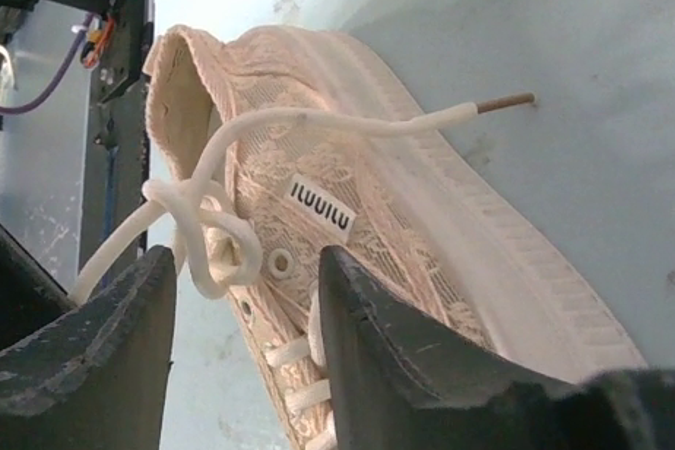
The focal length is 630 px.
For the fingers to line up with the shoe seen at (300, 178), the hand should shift 16 mm to the right.
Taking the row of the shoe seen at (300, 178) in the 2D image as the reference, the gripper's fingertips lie below it.
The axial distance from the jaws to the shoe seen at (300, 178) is 37 mm.
